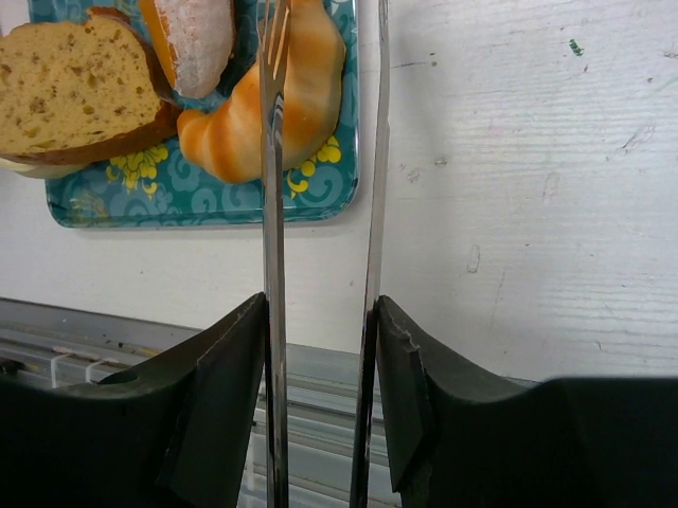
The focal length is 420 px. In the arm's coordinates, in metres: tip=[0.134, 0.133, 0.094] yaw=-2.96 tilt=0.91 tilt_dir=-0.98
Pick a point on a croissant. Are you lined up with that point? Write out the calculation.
Croissant: at (302, 85)
Where the gripper would land if it went straight down: (399, 280)
Error right in the image: about -0.036 m
Error up in the image: about 0.096 m
Image right, in the arm's axes = (cos(yaw), sin(yaw)) = (cos(-2.96), sin(-2.96)) = (-0.984, -0.181)
Image up, in the arm's axes = (-sin(yaw), cos(yaw)) = (0.181, -0.984)
Move = error right * image right + error up * image up = -0.036 * (-0.984, -0.181) + 0.096 * (0.181, -0.984) = (0.053, -0.088) m
New position = tip + move = (0.134, 0.133) + (0.053, -0.088) = (0.187, 0.045) m
Length of the move = sqrt(0.053^2 + (-0.088)^2) = 0.103 m
Lined up (within 0.02 m)? 0.103 >= 0.02, so no
